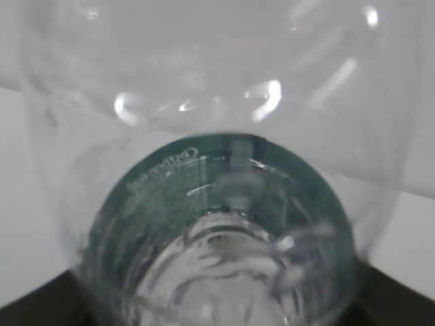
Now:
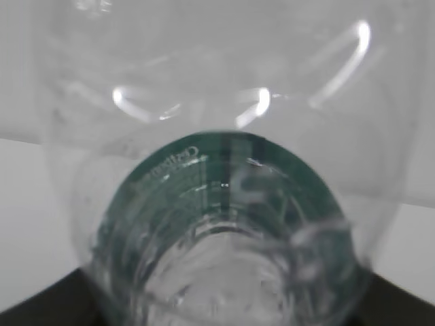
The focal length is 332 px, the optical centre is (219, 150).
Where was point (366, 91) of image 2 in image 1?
[367, 93]
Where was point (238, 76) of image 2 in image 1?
[252, 68]
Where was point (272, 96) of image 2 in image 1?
[281, 88]
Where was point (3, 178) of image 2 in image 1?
[44, 141]
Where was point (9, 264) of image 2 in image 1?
[57, 224]
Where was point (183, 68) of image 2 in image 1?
[202, 55]
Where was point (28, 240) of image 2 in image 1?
[69, 203]
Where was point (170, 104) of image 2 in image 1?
[188, 86]
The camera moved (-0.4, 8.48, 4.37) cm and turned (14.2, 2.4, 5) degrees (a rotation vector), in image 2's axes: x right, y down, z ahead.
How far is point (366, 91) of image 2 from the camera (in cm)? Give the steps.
Same point in image 1: (367, 93)
Lens distortion: small
Without the rotation = (367, 93) rotated by (-14.2, -2.4, -5) degrees = (347, 164)
Shift in y = 164 - 91 = 73 px
Pixels from centre = 164 - 150 = 14 px
Depth = (focal length × move down - pixels from centre × move ahead) / shift = (332 × 8.48 - 14 × 4.37) / 73 = (2815.36 - 61.18) / 73 = 2754.18 / 73 = 37.7 cm
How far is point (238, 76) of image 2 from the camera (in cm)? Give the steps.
Same point in image 1: (252, 68)
Lens distortion: small
Without the rotation = (252, 68) rotated by (-14.2, -2.4, -5) degrees = (234, 150)
Shift in y = 150 - 76 = 74 px
Pixels from centre = 150 - 150 = 0 px
Depth = (focal length × move down - pixels from centre × move ahead) / shift = (332 × 8.48 - 0 × 4.37) / 74 = (2815.36 - 0) / 74 = 2815.36 / 74 = 38.0 cm
